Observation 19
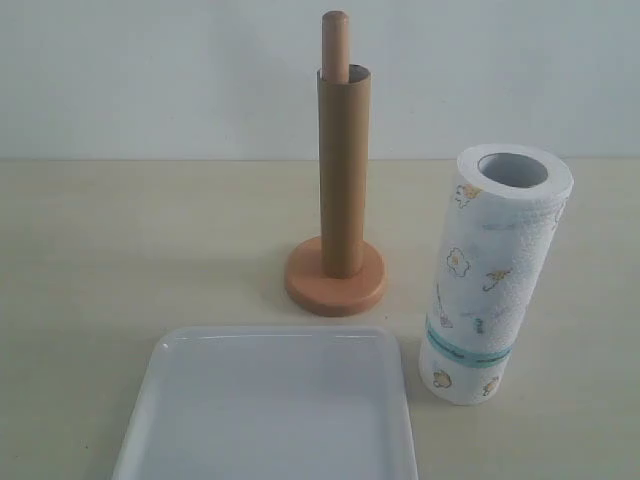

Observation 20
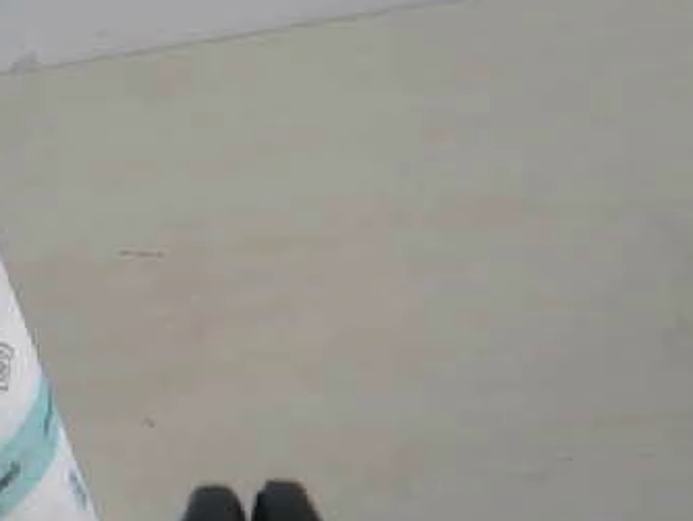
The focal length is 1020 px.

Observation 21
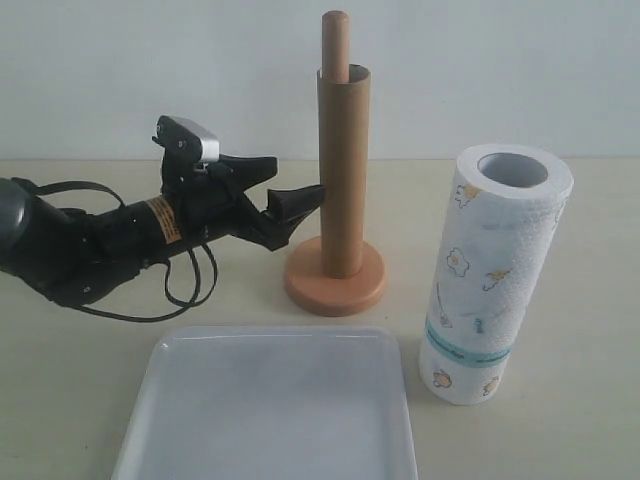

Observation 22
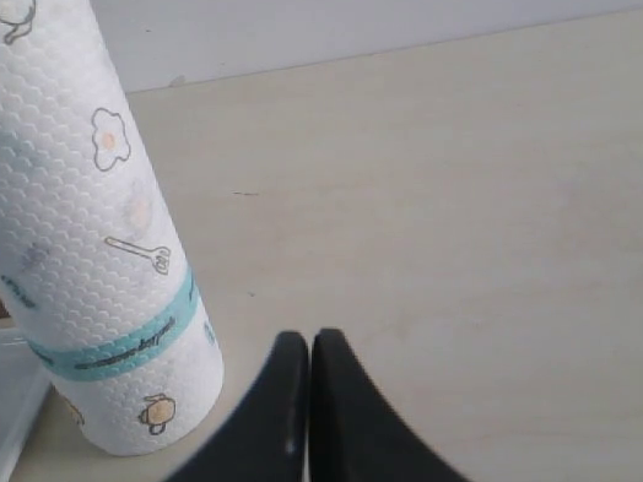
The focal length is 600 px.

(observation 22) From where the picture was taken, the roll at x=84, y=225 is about two hundred thirty-seven millimetres away.
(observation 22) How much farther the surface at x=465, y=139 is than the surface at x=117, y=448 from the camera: one hundred seventy-three millimetres.
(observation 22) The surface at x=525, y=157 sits four hundred fifty-two millimetres from the camera.
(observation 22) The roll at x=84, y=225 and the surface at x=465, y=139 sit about three hundred thirty-five millimetres from each other.
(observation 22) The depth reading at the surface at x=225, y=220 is four hundred sixty-one millimetres.
